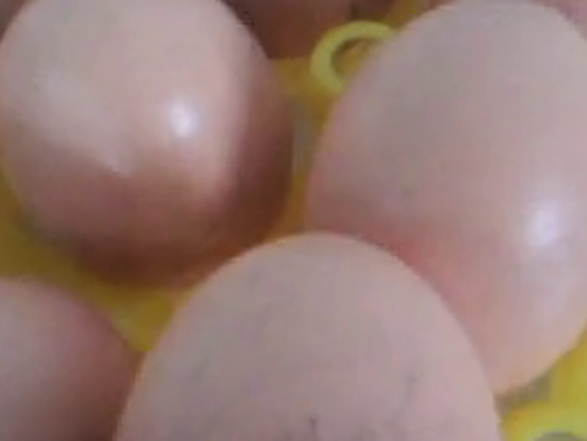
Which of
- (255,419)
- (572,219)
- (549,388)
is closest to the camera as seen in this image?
(255,419)

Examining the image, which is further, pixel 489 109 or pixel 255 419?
pixel 489 109

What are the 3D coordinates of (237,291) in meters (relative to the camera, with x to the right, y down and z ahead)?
(-0.006, 0.007, 0.112)

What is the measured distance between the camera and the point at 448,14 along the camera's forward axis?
145 millimetres

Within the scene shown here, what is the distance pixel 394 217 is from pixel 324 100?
0.042 metres

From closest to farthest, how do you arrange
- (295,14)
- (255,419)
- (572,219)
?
(255,419), (572,219), (295,14)

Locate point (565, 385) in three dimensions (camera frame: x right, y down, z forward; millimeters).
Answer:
(38, 23, 155)

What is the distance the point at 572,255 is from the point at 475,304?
0.013 metres

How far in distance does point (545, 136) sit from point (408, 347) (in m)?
0.037

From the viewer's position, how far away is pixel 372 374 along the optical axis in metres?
0.104

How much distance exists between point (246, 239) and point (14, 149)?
1.38 inches

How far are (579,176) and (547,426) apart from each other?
3.6 centimetres

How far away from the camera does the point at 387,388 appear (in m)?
0.104

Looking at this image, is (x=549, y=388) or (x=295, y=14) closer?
(x=549, y=388)

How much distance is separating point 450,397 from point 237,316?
2.2cm

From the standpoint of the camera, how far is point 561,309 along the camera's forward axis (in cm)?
13.5

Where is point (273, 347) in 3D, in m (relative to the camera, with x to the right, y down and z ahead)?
(-0.002, 0.012, 0.106)

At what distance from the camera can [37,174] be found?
15.4 cm

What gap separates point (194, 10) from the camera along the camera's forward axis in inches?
6.04

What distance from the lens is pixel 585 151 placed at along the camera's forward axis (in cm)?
13.3

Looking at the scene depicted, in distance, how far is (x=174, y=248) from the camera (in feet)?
0.517

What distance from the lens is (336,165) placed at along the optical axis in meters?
0.141

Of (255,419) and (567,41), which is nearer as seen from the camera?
(255,419)
